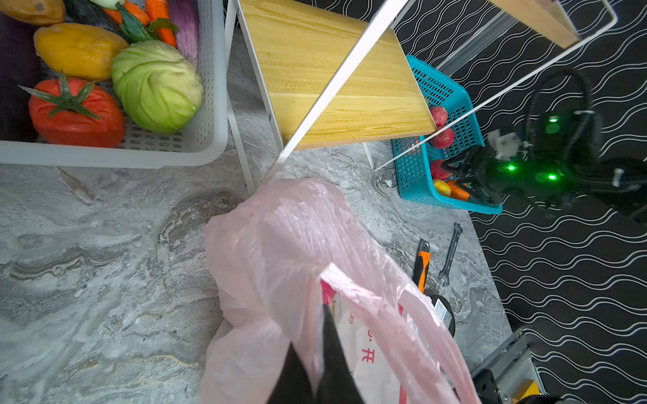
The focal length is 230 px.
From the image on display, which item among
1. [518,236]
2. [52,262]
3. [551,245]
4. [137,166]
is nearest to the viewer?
[137,166]

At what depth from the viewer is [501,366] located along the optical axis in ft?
1.692

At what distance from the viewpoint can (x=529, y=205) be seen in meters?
0.577

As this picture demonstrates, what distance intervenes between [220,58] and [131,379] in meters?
0.357

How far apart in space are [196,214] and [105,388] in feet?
0.604

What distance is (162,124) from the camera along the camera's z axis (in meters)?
0.278

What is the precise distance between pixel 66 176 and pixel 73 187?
0.014 m

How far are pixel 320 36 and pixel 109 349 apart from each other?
0.423m

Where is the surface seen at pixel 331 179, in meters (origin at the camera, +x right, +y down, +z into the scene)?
(0.026, -0.017, 0.453)

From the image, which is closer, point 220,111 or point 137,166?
point 137,166

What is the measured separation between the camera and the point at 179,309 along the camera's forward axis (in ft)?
0.904

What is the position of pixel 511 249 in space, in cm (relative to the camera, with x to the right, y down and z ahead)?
(52.2, 15.4, 61.0)

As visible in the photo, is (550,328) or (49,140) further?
(550,328)

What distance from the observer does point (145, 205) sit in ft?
0.955

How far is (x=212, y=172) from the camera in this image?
0.344m

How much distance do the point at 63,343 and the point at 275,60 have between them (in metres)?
0.348

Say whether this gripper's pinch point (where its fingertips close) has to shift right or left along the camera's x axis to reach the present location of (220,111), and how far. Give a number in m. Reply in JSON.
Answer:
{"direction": "left", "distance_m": 0.114}

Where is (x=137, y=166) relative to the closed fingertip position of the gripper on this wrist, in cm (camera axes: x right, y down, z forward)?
(-17.0, -7.0, 11.9)

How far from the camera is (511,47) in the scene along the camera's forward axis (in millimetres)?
609

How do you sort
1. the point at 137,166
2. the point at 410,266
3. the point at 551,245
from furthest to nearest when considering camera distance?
1. the point at 551,245
2. the point at 410,266
3. the point at 137,166

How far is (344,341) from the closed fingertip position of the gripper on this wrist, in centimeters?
11.2

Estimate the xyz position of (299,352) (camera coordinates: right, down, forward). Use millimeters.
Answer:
(-5, 45, 67)

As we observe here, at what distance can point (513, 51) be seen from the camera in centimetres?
60.3

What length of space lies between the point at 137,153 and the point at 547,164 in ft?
1.792

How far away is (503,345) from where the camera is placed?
21.60 inches

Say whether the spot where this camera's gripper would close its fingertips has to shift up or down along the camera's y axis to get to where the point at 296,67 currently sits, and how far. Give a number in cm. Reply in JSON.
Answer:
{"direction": "up", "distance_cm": 18.5}

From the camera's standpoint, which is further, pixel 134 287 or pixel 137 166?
pixel 134 287
